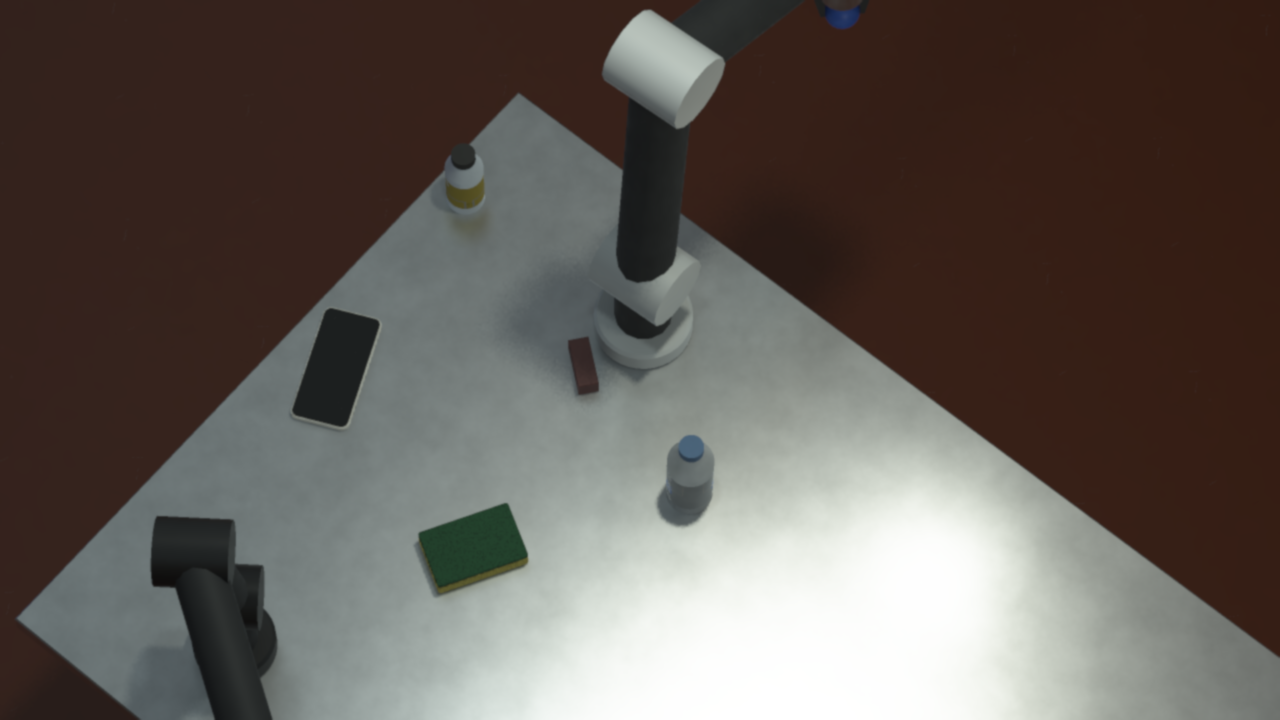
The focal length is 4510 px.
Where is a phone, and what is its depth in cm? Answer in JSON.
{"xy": [336, 369], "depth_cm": 547.0}
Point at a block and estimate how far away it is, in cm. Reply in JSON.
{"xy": [583, 365], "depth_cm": 545.7}
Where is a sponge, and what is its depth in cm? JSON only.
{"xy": [473, 547], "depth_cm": 535.6}
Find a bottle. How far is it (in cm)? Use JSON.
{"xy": [690, 475], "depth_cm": 531.0}
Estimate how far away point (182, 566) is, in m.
4.79
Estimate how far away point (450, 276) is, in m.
5.53
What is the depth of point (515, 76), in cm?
642.1
